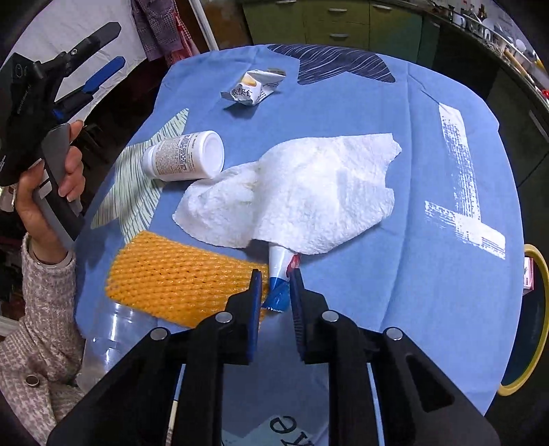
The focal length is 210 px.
### how far away is the squeezed tube at (279, 281) from the camera in this shot
Measure in cm.
Close to 12.1 cm.

### What depth does the camera see the point at (254, 403) at? Measure in cm.
11.8 cm.

### Let me know the depth of the point at (268, 194). Measure in cm.
Estimated at 15.0 cm.

### Work out how far the point at (321, 218) is from the camera's viewpoint. Measure in cm.
It's about 13.9 cm away.

### please estimate depth for the point at (407, 134)
Measure in cm.
Estimated at 18.1 cm.

### How far away from the viewer does the point at (205, 100) sit? Measure in cm.
27.2 cm or so.

